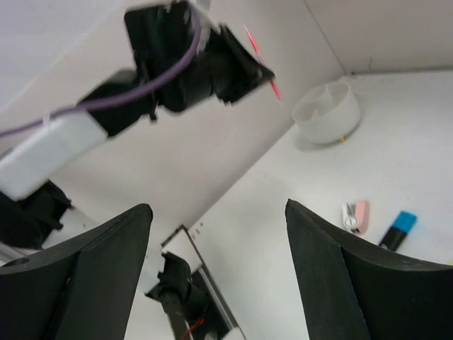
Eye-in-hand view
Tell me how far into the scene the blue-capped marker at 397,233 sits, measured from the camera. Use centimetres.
42 centimeters
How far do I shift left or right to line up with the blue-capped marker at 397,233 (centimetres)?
Right: 27 centimeters
